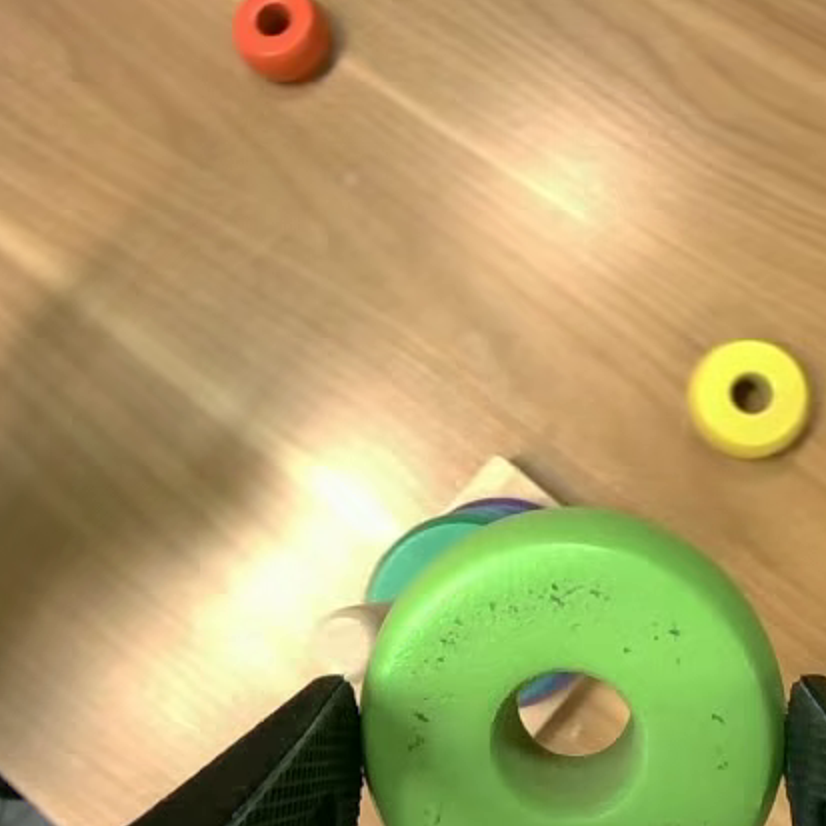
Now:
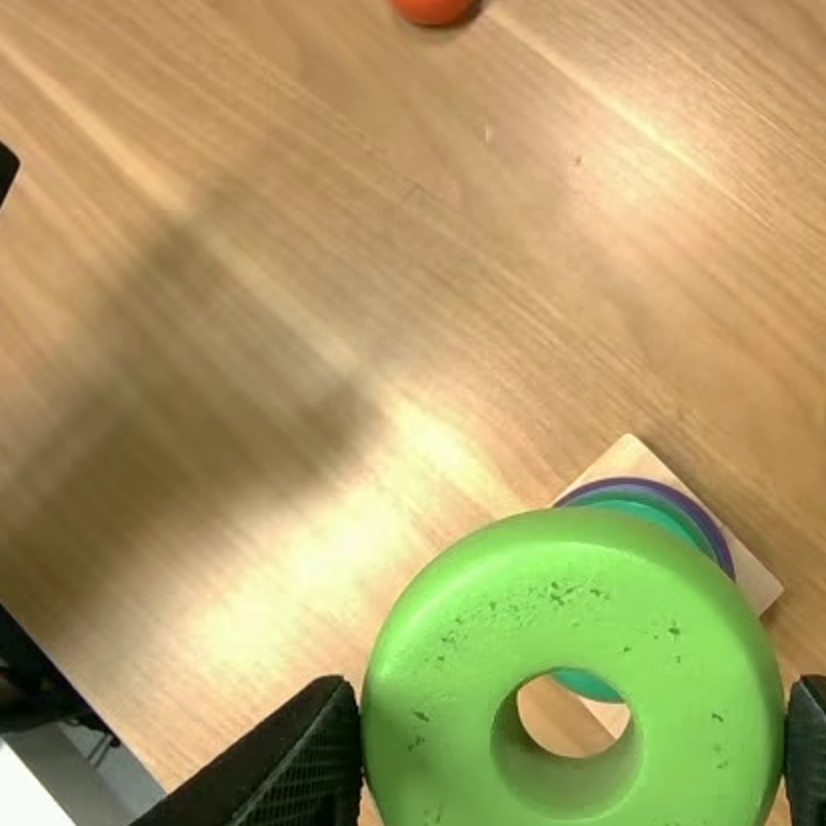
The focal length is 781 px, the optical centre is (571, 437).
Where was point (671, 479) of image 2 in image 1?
[538, 495]
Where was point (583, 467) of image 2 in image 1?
[458, 491]
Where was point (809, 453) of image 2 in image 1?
[674, 457]
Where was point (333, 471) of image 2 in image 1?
[221, 517]
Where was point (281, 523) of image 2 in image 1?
[176, 574]
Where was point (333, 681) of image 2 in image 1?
on the gripper
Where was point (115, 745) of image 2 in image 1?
[34, 810]
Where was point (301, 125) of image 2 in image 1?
[169, 187]
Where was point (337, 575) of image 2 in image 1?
[233, 619]
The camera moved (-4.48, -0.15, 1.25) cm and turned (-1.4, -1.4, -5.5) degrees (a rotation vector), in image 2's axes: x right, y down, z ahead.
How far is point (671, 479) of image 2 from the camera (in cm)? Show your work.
Same point in image 1: (538, 495)
Lens distortion: small
Without the rotation = (538, 495) rotated by (1.4, 1.4, 5.5) degrees = (553, 473)
Shift in x = 553 - 671 = -118 px
Pixels from centre = 553 - 571 = -18 px
Depth = (focal length * move right - pixels from centre * move ahead) / shift = (781 * (-4.48) - (-18) * 1.25) / (-118) = (-3498.88 - (-22.5)) / (-118) = -3476.38 / (-118) = 29.5 cm
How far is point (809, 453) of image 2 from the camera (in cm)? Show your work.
Same point in image 1: (674, 457)
Lens distortion: small
Without the rotation = (674, 457) rotated by (1.4, 1.4, 5.5) degrees = (692, 449)
Shift in x = 692 - 809 = -117 px
Pixels from centre = 692 - 571 = 121 px
Depth = (focal length * move right - pixels from centre * move ahead) / shift = (781 * (-4.48) - 121 * 1.25) / (-117) = (-3498.88 - 151.25) / (-117) = -3650.13 / (-117) = 31.2 cm
